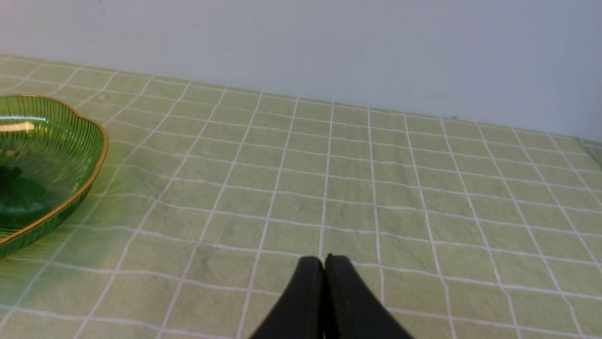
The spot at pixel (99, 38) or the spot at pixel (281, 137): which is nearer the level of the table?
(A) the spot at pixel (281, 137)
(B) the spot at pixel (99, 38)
A
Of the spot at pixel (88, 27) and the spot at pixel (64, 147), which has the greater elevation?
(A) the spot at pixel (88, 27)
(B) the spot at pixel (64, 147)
A
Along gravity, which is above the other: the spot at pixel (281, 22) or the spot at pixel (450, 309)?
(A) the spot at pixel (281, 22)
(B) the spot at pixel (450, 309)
A
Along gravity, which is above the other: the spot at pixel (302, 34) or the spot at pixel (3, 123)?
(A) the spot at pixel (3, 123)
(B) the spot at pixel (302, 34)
B
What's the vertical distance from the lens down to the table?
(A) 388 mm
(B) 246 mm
B
